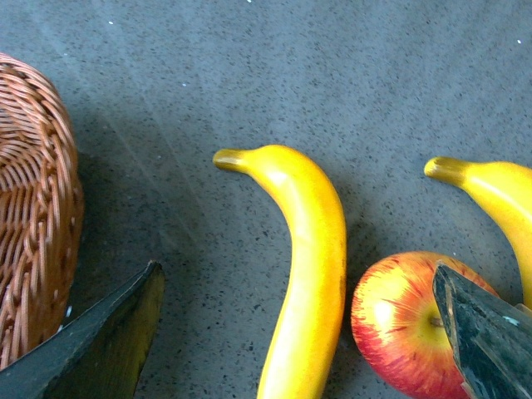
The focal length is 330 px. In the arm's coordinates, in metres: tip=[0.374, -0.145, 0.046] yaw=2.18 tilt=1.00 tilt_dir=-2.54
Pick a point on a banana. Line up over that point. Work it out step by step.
Banana: pixel (303, 344)
Going straight down, the gripper lands at: (274, 321)
Offset right in the image ≈ 0.015 m
Offset up in the image ≈ -0.013 m
Image right, in the arm's axes = (cos(yaw), sin(yaw)) = (cos(2.18), sin(2.18)) = (-0.572, 0.820)
Image up, in the arm's axes = (-sin(yaw), cos(yaw)) = (-0.820, -0.572)
Move = offset right · image right + offset up · image up = 0.015 · (-0.572, 0.820) + (-0.013) · (-0.820, -0.572) = (0.002, 0.020) m
New position = tip + move = (0.374, -0.145) + (0.002, 0.020) = (0.376, -0.125) m
Length of the move = √(0.002² + 0.020²) = 0.02010 m
Already lined up (within 0.02 m)? 0.02010 ≥ 0.02, so no
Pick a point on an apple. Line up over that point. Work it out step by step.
Apple: pixel (400, 336)
Going straight down, the gripper lands at: (274, 321)
Offset right in the image ≈ 0.055 m
Offset up in the image ≈ -0.012 m
Image right, in the arm's axes = (cos(yaw), sin(yaw)) = (cos(2.18), sin(2.18)) = (-0.572, 0.820)
Image up, in the arm's axes = (-sin(yaw), cos(yaw)) = (-0.820, -0.572)
Move = offset right · image right + offset up · image up = 0.055 · (-0.572, 0.820) + (-0.012) · (-0.820, -0.572) = (-0.022, 0.052) m
New position = tip + move = (0.374, -0.145) + (-0.022, 0.052) = (0.352, -0.093) m
Length of the move = √((-0.022)² + 0.052²) = 0.056 m
Already lined up (within 0.02 m)? 0.056 ≥ 0.02, so no
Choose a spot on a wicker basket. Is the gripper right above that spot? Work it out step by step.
Wicker basket: pixel (41, 194)
Going straight down, the gripper lands at: (274, 321)
Offset right in the image ≈ -0.124 m
Offset up in the image ≈ 0.053 m
Image right, in the arm's axes = (cos(yaw), sin(yaw)) = (cos(2.18), sin(2.18)) = (-0.572, 0.820)
Image up, in the arm's axes = (-sin(yaw), cos(yaw)) = (-0.820, -0.572)
Move = offset right · image right + offset up · image up = -0.124 · (-0.572, 0.820) + 0.053 · (-0.820, -0.572) = (0.027, -0.132) m
New position = tip + move = (0.374, -0.145) + (0.027, -0.132) = (0.401, -0.277) m
Length of the move = √(0.027² + (-0.132)²) = 0.135 m
Lined up (within 0.02 m)? 0.135 ≥ 0.02, so no
